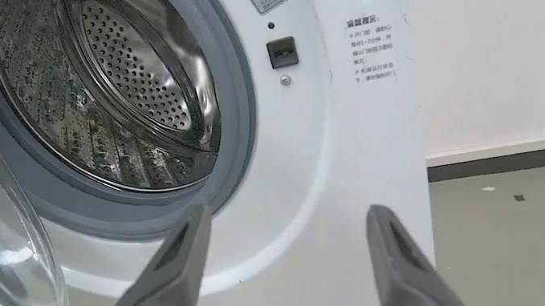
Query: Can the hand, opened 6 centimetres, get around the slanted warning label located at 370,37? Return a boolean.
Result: True
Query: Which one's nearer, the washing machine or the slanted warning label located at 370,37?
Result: The washing machine and the slanted warning label located at 370,37 differ in depth, and the closer of them is the slanted warning label.
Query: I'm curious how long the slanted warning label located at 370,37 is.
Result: Physically, the slanted warning label located at 370,37 is about 4.6 centimetres in length.
